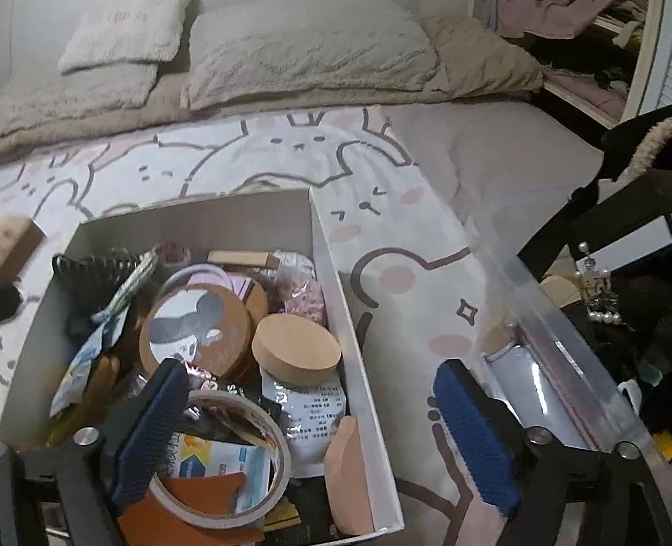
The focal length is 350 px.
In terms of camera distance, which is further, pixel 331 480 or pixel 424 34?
pixel 424 34

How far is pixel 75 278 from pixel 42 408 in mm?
125

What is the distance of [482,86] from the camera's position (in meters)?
0.822

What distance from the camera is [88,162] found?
2.020 ft

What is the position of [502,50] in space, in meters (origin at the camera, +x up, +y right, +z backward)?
(0.660, 0.509, -0.821)

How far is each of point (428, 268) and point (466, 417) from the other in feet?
1.156

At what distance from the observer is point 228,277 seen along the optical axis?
30.5 cm

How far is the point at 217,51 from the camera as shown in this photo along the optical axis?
74.4 cm

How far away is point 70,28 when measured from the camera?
2.494 ft

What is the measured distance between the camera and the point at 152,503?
14.5 centimetres

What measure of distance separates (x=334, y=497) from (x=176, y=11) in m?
1.168

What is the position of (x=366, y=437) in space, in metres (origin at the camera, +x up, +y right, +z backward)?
(-0.099, 0.020, -0.198)

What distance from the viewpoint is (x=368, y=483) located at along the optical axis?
19.7cm

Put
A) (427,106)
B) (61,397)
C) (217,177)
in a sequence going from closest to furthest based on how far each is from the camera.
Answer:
(61,397) < (217,177) < (427,106)

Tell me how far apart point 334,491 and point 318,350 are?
104 mm

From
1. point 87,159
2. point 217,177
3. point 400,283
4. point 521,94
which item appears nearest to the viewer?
point 400,283

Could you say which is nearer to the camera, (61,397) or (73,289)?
(61,397)

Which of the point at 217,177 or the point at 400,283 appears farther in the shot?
the point at 217,177

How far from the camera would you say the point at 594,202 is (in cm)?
21.8

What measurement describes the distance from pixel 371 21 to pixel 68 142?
888mm

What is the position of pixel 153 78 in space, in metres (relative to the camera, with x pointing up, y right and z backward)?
(0.532, -0.491, -0.766)

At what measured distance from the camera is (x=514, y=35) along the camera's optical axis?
85.4cm

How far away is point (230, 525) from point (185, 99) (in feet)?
2.850
